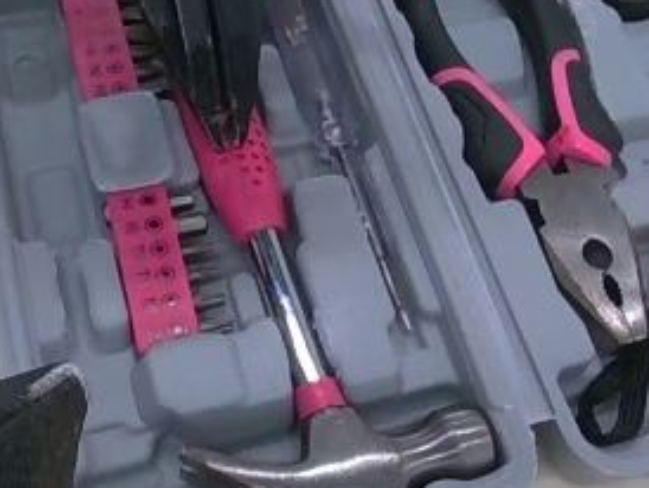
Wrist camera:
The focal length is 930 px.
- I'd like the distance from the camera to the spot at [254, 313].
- approx. 0.241 meters
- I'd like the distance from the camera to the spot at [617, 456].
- approx. 0.224 meters
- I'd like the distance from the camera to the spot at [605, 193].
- approx. 0.265 meters
